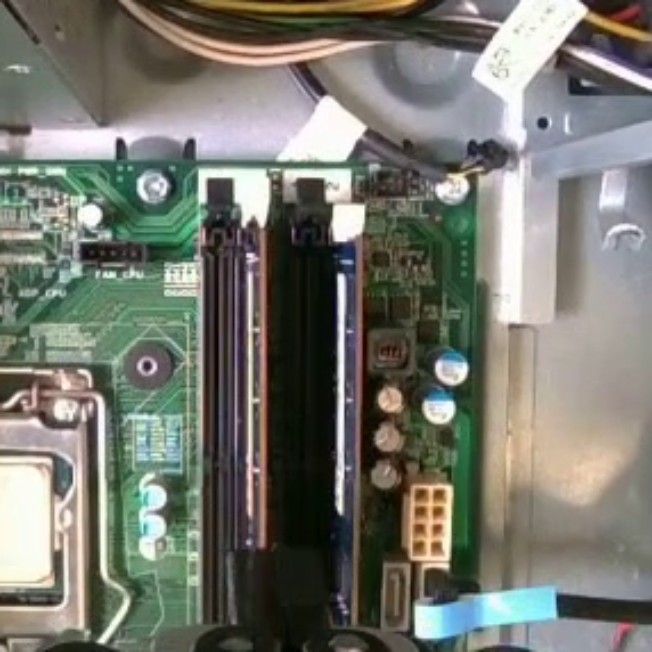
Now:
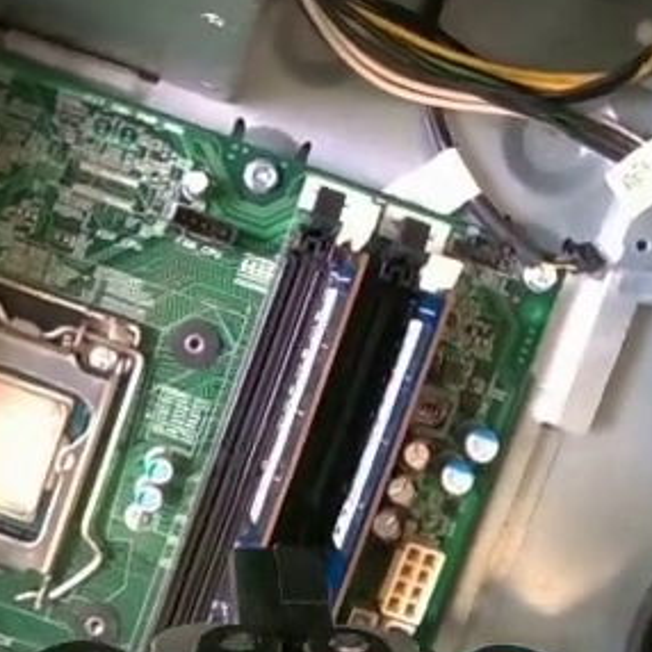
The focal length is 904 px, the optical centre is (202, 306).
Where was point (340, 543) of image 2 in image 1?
[342, 509]
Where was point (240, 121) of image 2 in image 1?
[120, 141]
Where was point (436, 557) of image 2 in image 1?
[445, 490]
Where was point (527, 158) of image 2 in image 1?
[408, 78]
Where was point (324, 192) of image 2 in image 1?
[212, 183]
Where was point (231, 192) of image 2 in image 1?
[131, 212]
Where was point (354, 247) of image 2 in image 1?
[259, 224]
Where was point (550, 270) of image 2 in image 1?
[459, 179]
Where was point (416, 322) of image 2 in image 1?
[340, 275]
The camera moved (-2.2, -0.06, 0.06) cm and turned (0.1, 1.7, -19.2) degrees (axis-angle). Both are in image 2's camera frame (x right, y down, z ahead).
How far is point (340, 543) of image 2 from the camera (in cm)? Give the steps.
Match in image 1: (342, 509)
Lens distortion: small
Corrected for the turn = (342, 509) rotated by (-0.1, -1.7, 19.2) degrees = (241, 540)
Shift in x = 241 − 340 = -99 px
Pixels from centre = 241 − 202 = 39 px
Depth = (focal length × move right − pixels from centre × move ahead) ÷ shift = (904 × (-2.2) − 39 × 0.06) ÷ (-99) = (-1988.8 − 2.34) ÷ (-99) = -1991.14 ÷ (-99) = 20.1 cm
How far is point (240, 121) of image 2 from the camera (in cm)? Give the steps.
Match in image 1: (120, 141)
Lens distortion: small
Corrected for the turn = (120, 141) rotated by (-0.1, -1.7, 19.2) degrees = (152, 120)
Shift in x = 152 − 240 = -88 px
Pixels from centre = 152 − 202 = -50 px
Depth = (focal length × move right − pixels from centre × move ahead) ÷ shift = (904 × (-2.2) − (-50) × 0.06) ÷ (-88) = (-1988.8 − (-3)) ÷ (-88) = -1985.8 ÷ (-88) = 22.6 cm
